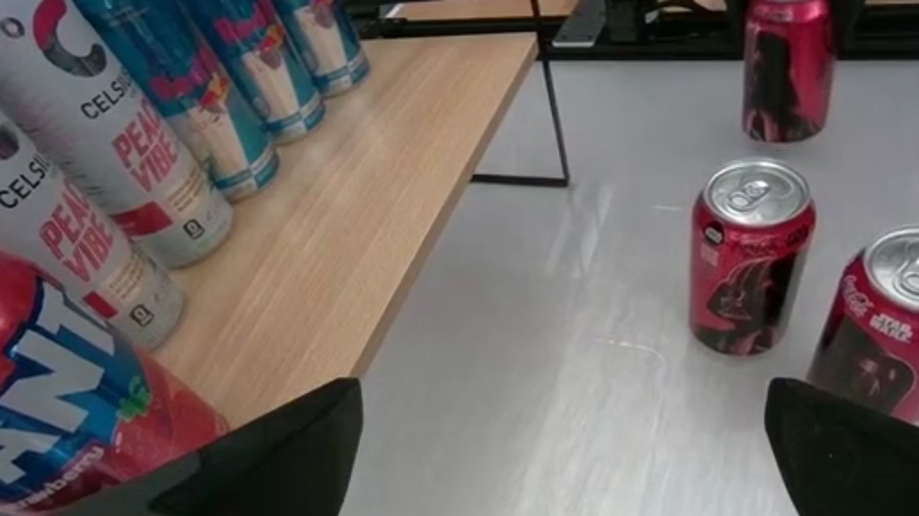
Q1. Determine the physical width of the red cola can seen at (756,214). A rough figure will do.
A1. 61 millimeters.

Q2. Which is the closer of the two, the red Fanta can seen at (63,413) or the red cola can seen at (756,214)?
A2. The red Fanta can.

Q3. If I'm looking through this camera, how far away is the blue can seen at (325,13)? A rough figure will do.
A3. 382 millimeters.

